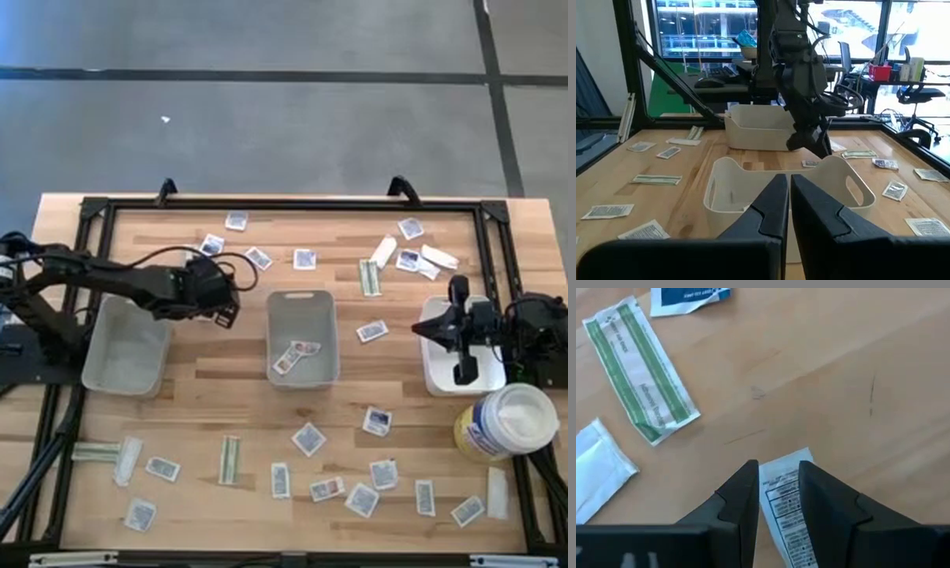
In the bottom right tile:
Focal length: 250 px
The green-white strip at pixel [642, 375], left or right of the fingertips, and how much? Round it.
left by 0.07 meters

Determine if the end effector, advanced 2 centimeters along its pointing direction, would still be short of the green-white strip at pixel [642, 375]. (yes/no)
yes

